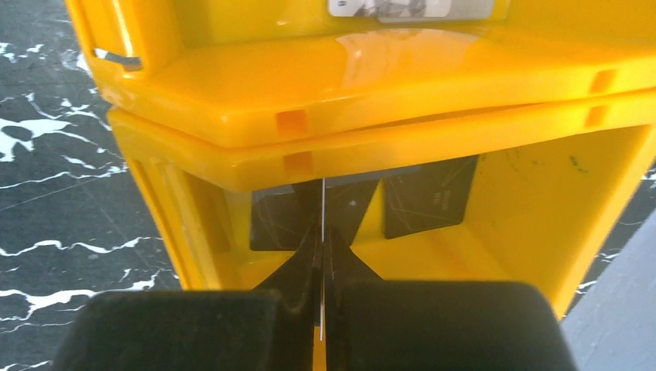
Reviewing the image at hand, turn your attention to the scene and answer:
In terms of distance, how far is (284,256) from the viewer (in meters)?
0.197

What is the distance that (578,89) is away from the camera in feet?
0.303

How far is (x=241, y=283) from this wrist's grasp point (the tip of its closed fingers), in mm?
64

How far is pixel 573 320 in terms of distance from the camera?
33.3 cm

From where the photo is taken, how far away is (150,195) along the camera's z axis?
0.124 metres

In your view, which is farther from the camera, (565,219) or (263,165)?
(565,219)

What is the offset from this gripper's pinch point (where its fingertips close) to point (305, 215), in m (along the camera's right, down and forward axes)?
(-0.011, -0.004, 0.038)

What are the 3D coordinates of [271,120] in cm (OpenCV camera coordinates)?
(-1.3, -1.6, 7.7)

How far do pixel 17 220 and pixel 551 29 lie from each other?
244 millimetres

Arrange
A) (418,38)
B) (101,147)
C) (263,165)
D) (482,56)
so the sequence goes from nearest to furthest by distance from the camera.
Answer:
(263,165) → (482,56) → (418,38) → (101,147)

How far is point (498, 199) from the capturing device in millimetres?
180

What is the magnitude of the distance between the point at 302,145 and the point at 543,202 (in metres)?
0.126

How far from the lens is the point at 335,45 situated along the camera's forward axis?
0.393ft

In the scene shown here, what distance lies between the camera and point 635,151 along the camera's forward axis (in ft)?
0.363

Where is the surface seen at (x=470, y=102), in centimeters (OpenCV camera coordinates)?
(3.7, -2.2, 8.7)

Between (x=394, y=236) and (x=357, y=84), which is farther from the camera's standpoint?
(x=394, y=236)

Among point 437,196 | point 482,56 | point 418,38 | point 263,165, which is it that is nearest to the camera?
point 263,165

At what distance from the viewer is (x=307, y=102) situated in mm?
77

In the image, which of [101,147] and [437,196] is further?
[437,196]

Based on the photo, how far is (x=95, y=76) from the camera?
101 mm

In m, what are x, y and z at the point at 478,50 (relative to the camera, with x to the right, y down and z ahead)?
(0.048, -0.044, 0.106)

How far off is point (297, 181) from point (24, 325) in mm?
209

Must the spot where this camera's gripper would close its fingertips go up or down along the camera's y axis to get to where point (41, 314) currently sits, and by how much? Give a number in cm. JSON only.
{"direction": "down", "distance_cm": 5.2}

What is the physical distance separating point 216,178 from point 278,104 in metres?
0.024

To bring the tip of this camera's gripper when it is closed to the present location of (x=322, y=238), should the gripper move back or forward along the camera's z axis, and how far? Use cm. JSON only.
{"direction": "back", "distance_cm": 2.5}

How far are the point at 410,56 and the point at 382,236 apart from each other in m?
0.128

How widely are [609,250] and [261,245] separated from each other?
0.989 feet
